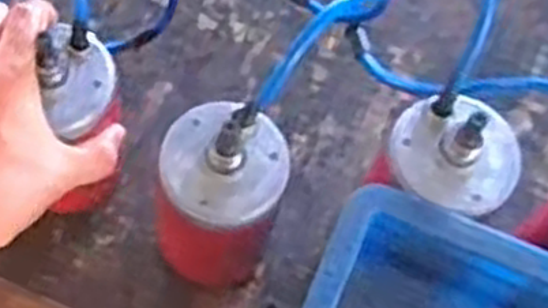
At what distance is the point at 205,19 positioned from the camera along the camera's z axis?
742 millimetres

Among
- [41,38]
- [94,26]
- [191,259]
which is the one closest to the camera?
[41,38]

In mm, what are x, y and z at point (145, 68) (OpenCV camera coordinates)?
(-95, -63, 719)

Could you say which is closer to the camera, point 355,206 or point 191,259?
point 355,206

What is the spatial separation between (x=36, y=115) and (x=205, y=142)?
0.314 feet

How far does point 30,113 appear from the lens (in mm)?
529

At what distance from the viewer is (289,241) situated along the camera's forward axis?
0.686 m

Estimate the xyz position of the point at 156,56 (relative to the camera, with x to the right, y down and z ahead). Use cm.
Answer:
(-8.8, -7.2, 72.7)

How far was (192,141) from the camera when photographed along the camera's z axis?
1.824ft

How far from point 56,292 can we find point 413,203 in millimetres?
261

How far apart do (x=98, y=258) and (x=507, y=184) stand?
0.274 m

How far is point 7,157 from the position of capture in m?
0.517

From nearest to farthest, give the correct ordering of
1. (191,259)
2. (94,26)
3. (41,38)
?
(41,38) < (191,259) < (94,26)

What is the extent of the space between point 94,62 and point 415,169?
0.193m

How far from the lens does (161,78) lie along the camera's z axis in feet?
2.366

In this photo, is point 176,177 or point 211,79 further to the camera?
point 211,79

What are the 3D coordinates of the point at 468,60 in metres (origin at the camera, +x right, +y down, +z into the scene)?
(0.104, -0.050, 0.542)

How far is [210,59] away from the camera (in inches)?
28.90

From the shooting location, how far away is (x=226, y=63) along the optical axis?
0.733 m

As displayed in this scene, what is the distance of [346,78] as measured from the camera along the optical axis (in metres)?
0.734

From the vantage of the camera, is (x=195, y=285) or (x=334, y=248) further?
(x=195, y=285)

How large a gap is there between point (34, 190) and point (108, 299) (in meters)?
0.154

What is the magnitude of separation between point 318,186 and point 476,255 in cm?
16.8
